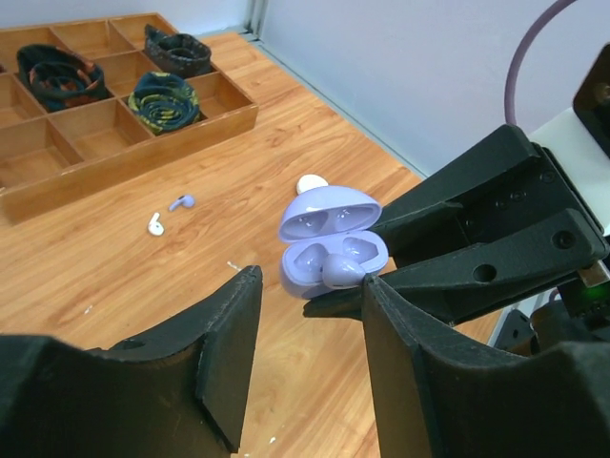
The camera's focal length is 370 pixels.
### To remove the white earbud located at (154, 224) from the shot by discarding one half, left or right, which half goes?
left

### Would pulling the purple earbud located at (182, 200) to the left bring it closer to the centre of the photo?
no

